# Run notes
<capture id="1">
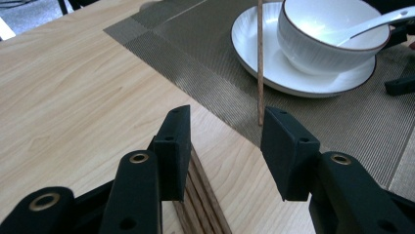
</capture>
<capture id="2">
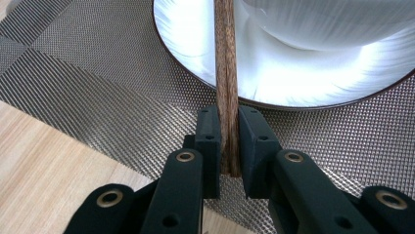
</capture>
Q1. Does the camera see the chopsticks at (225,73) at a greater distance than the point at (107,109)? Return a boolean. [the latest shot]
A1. false

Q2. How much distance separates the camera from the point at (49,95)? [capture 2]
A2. 164 mm

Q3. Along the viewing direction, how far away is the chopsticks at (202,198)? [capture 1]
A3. 187 mm

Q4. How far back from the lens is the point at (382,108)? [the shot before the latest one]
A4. 256 mm

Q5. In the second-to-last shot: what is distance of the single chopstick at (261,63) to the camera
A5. 234 mm

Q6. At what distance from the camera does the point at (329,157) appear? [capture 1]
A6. 71 mm

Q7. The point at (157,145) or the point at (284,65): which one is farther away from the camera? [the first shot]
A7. the point at (284,65)

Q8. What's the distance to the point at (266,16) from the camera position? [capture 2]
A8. 110 mm

